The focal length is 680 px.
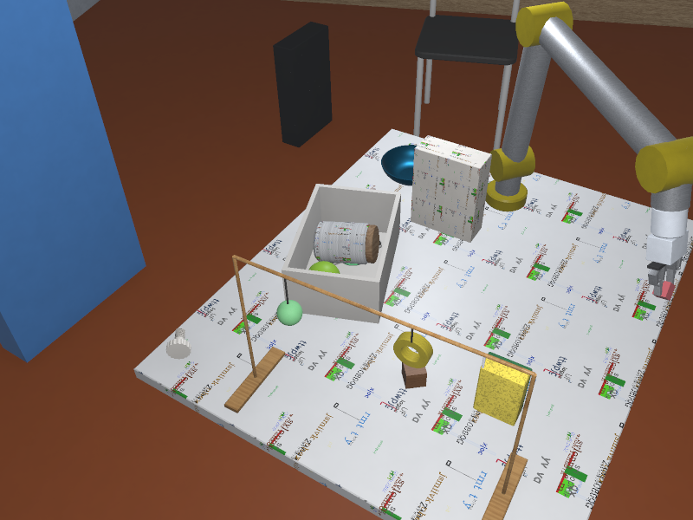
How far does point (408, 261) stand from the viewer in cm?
155.6

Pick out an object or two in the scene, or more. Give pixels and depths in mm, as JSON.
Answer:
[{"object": "bolt", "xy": [178, 346], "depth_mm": 1330}, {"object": "box", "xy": [450, 187], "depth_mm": 1532}, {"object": "block", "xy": [414, 376], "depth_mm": 1268}, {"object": "sponge", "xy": [501, 390], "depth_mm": 958}]

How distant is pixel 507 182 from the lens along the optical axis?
164.6 cm

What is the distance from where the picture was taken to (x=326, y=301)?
55.17 inches

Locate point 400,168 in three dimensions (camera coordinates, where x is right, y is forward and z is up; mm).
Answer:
(145, 1822, 245)

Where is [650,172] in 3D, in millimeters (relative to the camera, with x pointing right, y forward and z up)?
(492, 1097, 141)

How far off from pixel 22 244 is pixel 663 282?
1.816 metres

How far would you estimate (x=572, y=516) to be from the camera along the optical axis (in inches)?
43.15

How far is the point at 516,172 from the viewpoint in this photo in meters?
1.615

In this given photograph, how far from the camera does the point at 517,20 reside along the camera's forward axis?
4.565 ft

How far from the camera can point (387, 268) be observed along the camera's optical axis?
145.5 cm

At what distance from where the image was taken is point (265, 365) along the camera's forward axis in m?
1.325

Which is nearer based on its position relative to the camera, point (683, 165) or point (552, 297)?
point (683, 165)

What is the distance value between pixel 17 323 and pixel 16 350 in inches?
5.24

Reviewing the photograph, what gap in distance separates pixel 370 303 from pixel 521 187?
56.8cm

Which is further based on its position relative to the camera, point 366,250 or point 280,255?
point 280,255

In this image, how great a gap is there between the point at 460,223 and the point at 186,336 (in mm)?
666

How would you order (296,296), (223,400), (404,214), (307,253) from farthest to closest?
1. (404,214)
2. (307,253)
3. (296,296)
4. (223,400)
